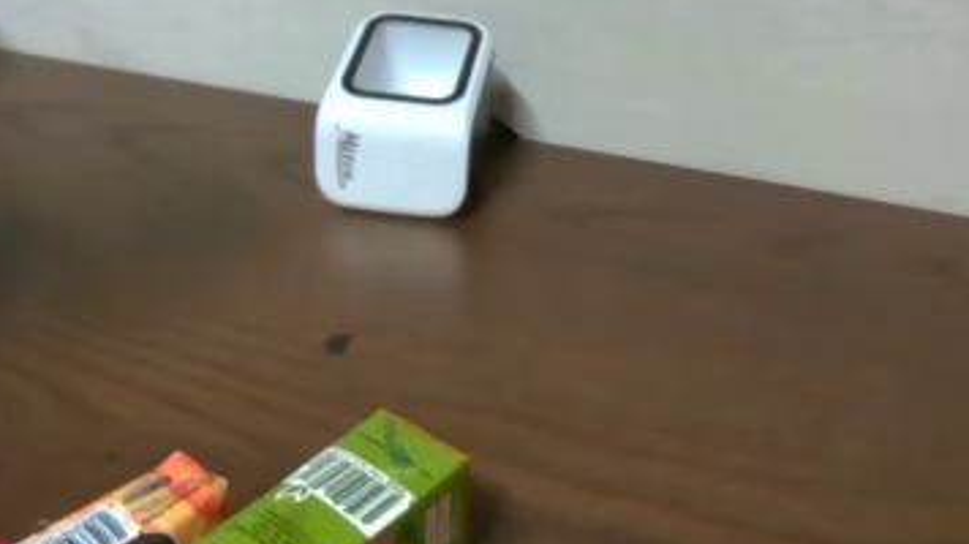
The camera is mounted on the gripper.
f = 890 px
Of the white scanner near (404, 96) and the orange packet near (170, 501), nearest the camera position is the orange packet.
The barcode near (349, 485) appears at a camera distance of 9.7 in.
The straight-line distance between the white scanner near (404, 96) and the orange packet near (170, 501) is 11.6 in.
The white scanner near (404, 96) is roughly 3.5 in across.
